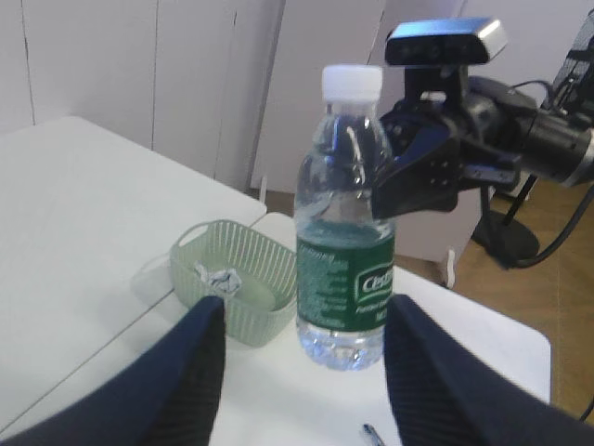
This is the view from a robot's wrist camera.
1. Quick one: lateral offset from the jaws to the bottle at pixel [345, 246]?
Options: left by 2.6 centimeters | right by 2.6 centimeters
right by 2.6 centimeters
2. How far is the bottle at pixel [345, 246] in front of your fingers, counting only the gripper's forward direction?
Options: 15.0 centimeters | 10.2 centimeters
15.0 centimeters
